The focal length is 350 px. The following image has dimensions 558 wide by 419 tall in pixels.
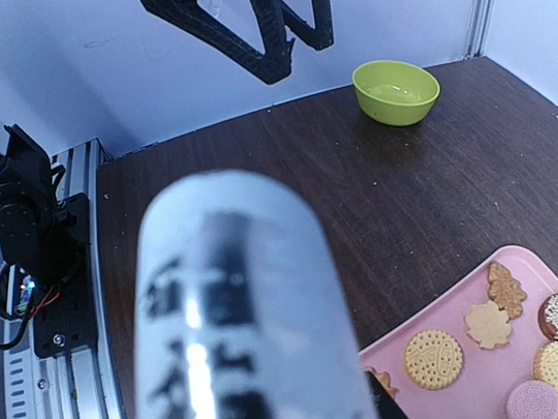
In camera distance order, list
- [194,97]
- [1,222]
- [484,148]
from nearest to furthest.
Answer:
1. [1,222]
2. [484,148]
3. [194,97]

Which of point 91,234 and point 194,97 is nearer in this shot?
point 91,234

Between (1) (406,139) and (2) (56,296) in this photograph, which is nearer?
(2) (56,296)

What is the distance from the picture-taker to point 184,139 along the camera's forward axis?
44.6 cm

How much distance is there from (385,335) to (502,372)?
0.107 meters

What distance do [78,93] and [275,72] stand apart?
0.384 m

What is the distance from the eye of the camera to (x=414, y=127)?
42.3 centimetres

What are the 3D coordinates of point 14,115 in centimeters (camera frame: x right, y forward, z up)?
(-37.7, 38.9, 13.1)

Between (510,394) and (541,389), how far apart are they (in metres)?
0.027

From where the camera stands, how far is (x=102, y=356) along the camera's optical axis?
26.4 cm

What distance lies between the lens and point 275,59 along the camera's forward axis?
156 millimetres

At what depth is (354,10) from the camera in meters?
0.471

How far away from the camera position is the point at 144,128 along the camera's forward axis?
48.9 cm

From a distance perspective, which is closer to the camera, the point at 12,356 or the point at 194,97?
the point at 12,356

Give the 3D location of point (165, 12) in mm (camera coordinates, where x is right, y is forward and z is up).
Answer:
(-54, 143, 93)

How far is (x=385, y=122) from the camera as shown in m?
0.409

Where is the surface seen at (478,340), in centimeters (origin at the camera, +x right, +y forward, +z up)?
(15.6, 23.1, -10.4)

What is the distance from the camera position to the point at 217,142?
43.4cm

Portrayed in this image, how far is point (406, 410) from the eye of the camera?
8.60 inches

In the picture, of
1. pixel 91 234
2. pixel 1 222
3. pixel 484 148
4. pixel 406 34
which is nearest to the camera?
pixel 1 222

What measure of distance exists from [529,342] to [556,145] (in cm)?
31.6

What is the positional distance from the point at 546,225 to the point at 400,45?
0.394 metres

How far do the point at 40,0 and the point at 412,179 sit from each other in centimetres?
49.3
